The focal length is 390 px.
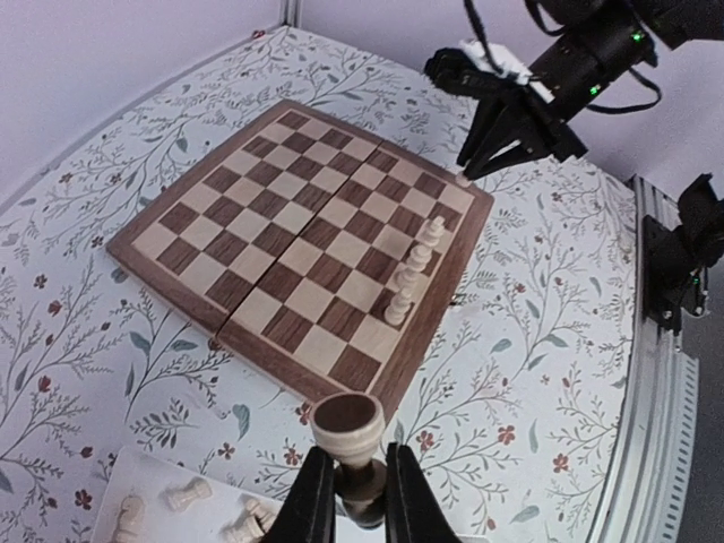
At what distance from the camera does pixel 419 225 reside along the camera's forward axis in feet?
1.21

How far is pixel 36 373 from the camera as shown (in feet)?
0.81

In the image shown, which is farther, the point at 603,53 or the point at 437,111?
the point at 437,111

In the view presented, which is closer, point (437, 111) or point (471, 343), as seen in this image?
point (471, 343)

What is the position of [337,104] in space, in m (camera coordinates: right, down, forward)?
(-0.029, -0.222, 0.500)

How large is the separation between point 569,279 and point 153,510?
0.46 metres

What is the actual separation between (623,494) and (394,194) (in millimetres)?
383

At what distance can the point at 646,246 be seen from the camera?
0.45 metres

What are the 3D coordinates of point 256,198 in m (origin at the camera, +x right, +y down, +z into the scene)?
(-0.097, -0.064, 0.354)

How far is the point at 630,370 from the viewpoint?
1.119 feet

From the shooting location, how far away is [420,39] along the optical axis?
59.7cm

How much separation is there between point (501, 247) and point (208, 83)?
0.46 meters

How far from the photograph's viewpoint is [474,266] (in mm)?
382

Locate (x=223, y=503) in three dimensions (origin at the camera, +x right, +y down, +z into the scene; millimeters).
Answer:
(-97, 171, 230)

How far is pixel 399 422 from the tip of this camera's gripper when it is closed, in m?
0.21

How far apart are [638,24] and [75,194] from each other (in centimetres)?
56.7

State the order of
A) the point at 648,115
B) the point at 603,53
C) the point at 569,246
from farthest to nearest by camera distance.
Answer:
1. the point at 648,115
2. the point at 569,246
3. the point at 603,53

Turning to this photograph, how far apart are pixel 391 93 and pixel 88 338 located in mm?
503

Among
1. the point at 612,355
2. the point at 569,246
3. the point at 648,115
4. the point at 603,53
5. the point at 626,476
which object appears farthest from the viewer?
the point at 648,115

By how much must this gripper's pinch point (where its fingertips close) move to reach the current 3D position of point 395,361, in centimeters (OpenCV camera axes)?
(2.8, 2.1, 19.5)

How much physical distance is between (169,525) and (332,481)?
0.774 ft

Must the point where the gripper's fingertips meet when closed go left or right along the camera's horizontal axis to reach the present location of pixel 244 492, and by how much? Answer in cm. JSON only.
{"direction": "left", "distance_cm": 8.3}

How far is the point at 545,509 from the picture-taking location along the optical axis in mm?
256

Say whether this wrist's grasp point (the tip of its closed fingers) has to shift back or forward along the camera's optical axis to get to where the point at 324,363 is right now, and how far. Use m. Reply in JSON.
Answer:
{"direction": "forward", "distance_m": 0.185}

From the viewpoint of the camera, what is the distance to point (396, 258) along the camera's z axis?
0.34m

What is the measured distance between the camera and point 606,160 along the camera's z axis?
1.895 feet
